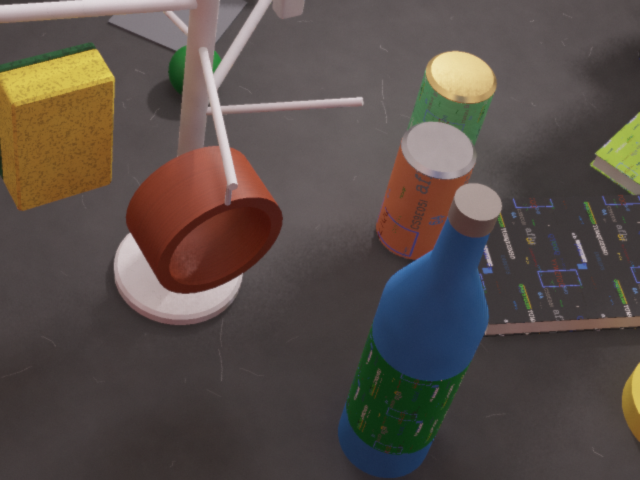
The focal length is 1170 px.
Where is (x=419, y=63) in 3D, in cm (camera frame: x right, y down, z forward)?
(10.6, -18.8, 124.0)

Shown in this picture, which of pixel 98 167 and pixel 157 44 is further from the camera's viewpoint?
pixel 157 44

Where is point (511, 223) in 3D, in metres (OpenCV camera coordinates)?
(0.179, -0.015, 1.092)

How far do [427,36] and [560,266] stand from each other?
333 millimetres

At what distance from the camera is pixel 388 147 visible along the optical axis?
115.7cm

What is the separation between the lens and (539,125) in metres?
1.21

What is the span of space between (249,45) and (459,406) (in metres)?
0.46

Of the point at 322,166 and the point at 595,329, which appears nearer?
the point at 595,329

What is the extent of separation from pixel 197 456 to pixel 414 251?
280mm

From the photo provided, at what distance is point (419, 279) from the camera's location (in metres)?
0.78

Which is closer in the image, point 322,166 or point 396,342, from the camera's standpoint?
point 396,342

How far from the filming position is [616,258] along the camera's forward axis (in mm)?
1086

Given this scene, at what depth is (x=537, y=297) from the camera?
1.04m

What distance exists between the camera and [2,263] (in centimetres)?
100.2

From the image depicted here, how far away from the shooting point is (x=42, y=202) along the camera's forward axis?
801 millimetres

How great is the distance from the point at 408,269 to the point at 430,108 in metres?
0.31

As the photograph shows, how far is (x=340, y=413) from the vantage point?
3.158 ft
